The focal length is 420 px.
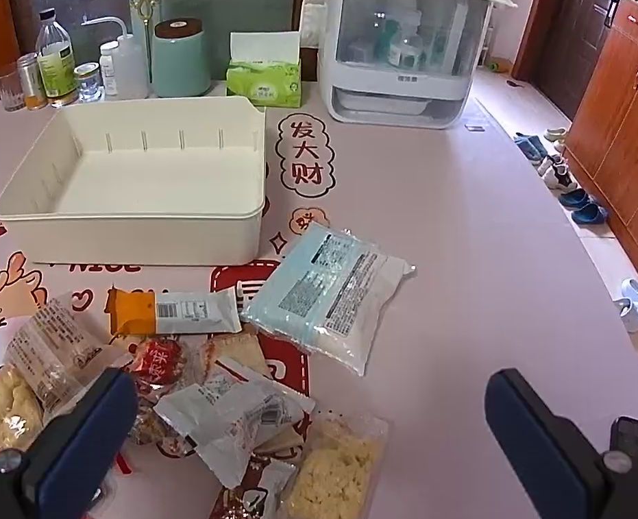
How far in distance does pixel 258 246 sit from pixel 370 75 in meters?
0.33

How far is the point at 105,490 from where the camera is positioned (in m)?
0.28

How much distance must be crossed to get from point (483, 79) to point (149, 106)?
2.89 metres

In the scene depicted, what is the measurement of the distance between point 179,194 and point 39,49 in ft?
1.52

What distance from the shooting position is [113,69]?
64.8 cm

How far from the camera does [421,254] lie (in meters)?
0.50

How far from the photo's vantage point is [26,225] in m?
0.37

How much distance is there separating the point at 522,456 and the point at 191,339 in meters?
0.36

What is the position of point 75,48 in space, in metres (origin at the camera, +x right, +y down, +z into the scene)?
(-0.505, -0.437, 0.683)

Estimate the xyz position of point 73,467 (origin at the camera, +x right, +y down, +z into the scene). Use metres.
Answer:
(-0.051, 0.045, 0.069)

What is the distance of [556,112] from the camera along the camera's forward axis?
2584mm

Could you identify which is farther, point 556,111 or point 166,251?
point 556,111

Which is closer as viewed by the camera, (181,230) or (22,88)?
(181,230)

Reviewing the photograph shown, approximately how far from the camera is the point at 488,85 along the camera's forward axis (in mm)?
2688

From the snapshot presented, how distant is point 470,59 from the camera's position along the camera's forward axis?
0.60 m

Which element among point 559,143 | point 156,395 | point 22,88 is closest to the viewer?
point 156,395

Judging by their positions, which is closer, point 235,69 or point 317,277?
point 317,277

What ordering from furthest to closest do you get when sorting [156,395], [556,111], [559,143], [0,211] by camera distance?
[556,111] > [559,143] > [0,211] > [156,395]

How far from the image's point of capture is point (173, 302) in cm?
38.0

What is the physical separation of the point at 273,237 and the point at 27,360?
1.012ft

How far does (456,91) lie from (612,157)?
5.470 ft

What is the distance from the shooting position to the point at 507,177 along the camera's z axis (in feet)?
2.10

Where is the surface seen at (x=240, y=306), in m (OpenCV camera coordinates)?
(-0.080, 0.049, 0.425)
